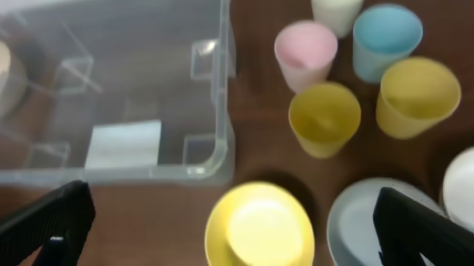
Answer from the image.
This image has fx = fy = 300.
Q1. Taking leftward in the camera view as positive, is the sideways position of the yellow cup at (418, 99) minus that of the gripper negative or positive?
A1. negative

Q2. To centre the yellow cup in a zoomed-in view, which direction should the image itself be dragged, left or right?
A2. left

